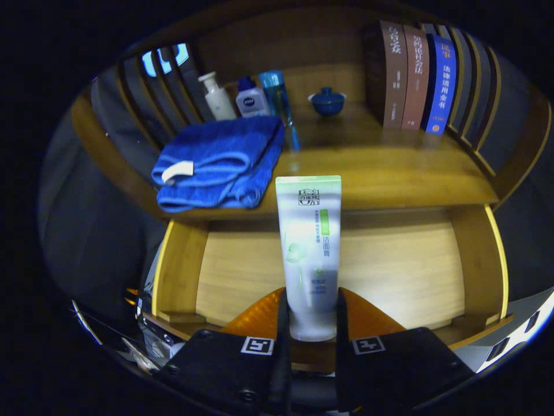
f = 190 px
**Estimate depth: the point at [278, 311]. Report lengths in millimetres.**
Roughly 99 mm from the viewpoint.

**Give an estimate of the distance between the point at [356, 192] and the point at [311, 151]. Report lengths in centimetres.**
roughly 11.2 cm

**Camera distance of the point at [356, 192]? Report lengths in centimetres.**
It's roughly 20.4 cm from the lens.

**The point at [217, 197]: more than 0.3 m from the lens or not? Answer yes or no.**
no

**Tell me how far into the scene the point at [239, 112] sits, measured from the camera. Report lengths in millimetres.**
Approximately 376 mm.

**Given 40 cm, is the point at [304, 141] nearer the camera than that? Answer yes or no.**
yes

